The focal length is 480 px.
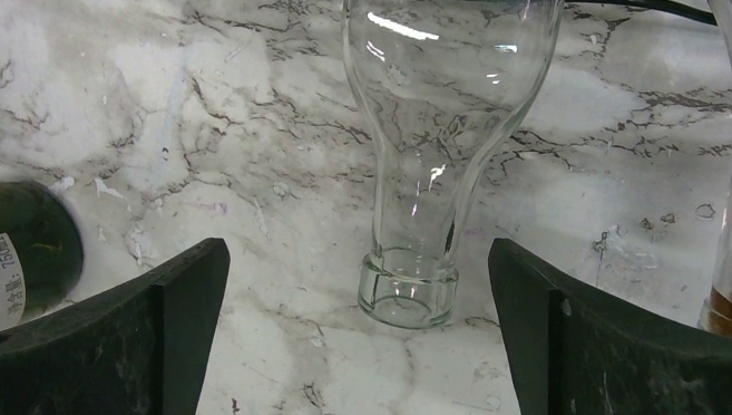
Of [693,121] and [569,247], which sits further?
[569,247]

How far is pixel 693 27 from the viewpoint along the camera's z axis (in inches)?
6.04

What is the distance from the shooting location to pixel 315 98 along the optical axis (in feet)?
0.653

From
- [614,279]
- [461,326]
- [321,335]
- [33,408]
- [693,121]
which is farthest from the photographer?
[321,335]

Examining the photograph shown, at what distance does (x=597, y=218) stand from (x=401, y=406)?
12.1cm

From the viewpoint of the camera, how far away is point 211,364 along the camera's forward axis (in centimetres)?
25.2

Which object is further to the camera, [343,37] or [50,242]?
[50,242]

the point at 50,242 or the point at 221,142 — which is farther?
the point at 50,242

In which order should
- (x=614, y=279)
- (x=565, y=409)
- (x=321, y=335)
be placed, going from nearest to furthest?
(x=565, y=409) → (x=614, y=279) → (x=321, y=335)

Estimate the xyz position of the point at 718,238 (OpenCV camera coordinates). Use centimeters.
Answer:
(12.5, 1.1, 16.8)

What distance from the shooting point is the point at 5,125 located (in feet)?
0.832

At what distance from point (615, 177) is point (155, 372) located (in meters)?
0.158

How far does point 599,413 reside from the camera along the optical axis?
7.9cm

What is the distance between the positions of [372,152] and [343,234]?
0.039 metres

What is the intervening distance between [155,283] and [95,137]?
0.548ft

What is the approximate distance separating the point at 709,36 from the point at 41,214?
11.57 inches

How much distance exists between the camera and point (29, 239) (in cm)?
23.0

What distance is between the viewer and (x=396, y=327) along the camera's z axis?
0.707ft

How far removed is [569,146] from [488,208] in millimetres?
38

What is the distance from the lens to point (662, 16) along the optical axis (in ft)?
0.510

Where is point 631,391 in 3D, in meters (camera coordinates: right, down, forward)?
(0.038, 0.026, 0.069)

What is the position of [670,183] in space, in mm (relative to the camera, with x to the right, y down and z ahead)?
(108, -8, 168)

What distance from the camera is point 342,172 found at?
204 mm
